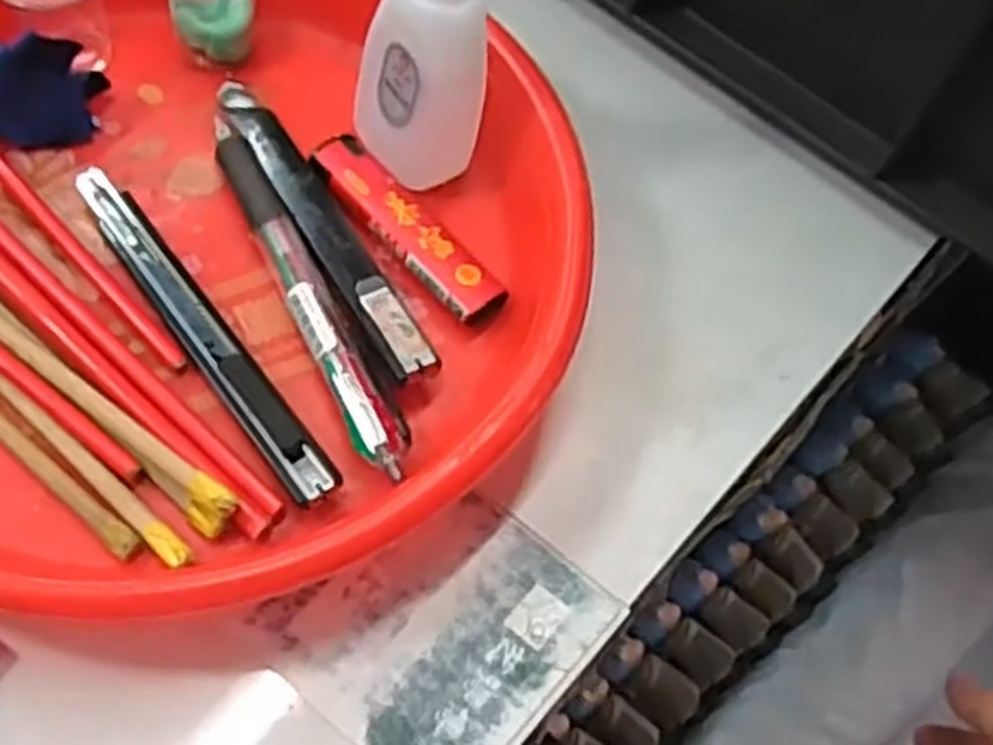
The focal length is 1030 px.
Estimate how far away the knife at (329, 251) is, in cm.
32.8
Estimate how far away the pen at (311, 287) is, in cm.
31.6
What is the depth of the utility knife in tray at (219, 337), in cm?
31.4
